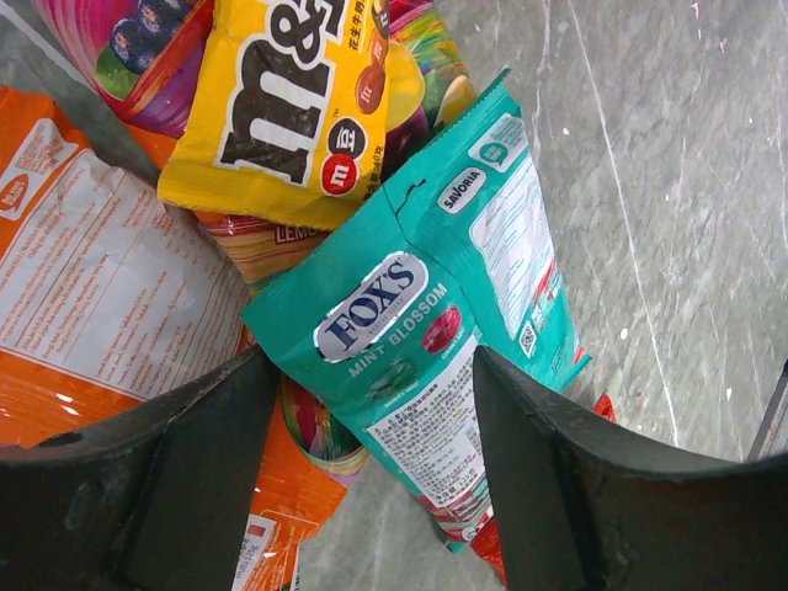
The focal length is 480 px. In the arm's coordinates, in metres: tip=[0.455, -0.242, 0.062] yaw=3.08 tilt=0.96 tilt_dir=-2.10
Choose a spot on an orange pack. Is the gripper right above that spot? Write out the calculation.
Orange pack: at (121, 302)
Spot straight below the gripper: (396, 359)
Offset right in the picture ≈ -0.074 m
Offset up in the picture ≈ 0.019 m
Picture right, in the arm's axes = (cos(yaw), sin(yaw)) = (cos(3.08), sin(3.08)) = (-0.998, 0.062)
Picture up, in the arm's axes = (-sin(yaw), cos(yaw)) = (-0.062, -0.998)
Move = offset right · picture right + offset up · picture up = -0.074 · (-0.998, 0.062) + 0.019 · (-0.062, -0.998) = (0.073, -0.024) m
Goal = tip + move = (0.455, -0.242) + (0.073, -0.024) = (0.528, -0.266) m
Length of the move = √(0.073² + (-0.024)²) = 0.077 m
Lined up (within 0.02 m)? 0.077 ≥ 0.02, so no
